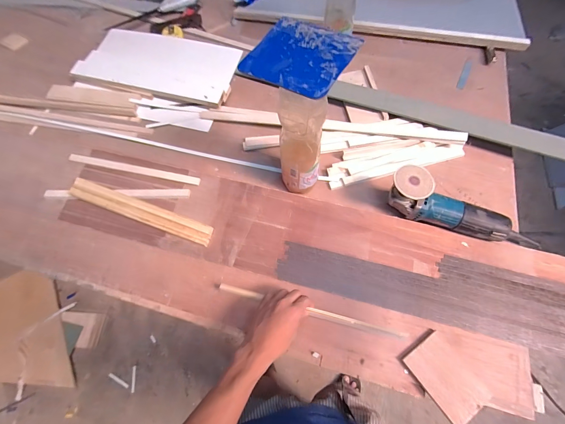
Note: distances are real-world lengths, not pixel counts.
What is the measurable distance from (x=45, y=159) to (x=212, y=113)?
448mm

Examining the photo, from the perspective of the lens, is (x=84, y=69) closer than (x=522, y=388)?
No

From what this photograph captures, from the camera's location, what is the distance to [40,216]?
2.173 ft

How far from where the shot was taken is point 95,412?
121.9cm

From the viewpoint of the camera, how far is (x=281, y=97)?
0.447 m

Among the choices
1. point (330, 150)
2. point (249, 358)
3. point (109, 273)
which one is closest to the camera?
point (249, 358)

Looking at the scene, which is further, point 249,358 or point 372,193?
point 372,193

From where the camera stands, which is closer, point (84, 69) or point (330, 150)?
point (330, 150)

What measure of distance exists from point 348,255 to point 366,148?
280 millimetres

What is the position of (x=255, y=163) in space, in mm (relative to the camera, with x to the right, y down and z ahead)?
(-70, -127, 719)

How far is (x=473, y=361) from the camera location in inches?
19.88

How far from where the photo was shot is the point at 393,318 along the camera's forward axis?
54.0 cm

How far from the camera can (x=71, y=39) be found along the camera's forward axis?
3.338 feet

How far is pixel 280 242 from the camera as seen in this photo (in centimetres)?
60.9

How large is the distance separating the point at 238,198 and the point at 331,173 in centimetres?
23.8

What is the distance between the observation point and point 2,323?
54.48 inches

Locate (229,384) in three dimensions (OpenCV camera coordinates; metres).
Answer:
(-0.074, 0.239, 0.377)

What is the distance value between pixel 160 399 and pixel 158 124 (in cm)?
122.9

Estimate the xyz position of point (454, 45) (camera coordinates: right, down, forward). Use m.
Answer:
(0.549, -0.530, 0.868)

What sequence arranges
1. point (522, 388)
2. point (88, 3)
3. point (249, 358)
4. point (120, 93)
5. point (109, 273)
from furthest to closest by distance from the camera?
point (88, 3) > point (120, 93) > point (109, 273) > point (522, 388) > point (249, 358)

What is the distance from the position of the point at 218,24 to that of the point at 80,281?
924 millimetres

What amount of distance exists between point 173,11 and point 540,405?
85.18 inches

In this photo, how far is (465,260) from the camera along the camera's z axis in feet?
1.885
